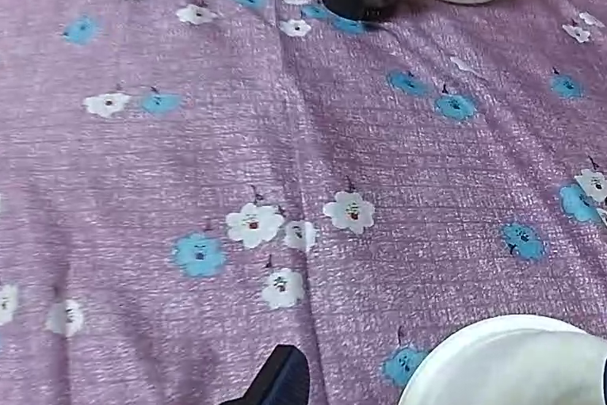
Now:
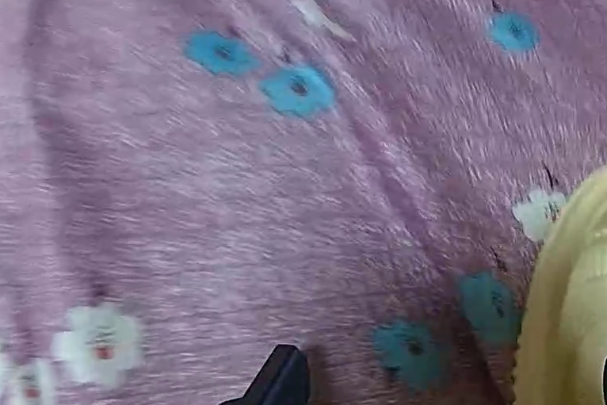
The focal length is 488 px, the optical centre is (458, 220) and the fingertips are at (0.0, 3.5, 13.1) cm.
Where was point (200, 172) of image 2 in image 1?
[406, 141]
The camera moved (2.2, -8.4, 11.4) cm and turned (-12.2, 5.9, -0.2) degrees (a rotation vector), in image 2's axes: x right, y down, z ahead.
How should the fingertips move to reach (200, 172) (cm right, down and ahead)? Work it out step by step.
Match in image 1: (406, 141)
Lens distortion: too large to triangulate
Depth by eye ≈ 12.8 cm
Right of the camera ≈ -7.6 cm
Down from the camera ≈ -1.4 cm
From the fingertips = (right, down, depth) - fingertips = (-7.6, -1.4, 12.8) - (0.0, 3.5, 13.1) = (-7.6, -4.9, -0.3) cm
Between the fingers? no
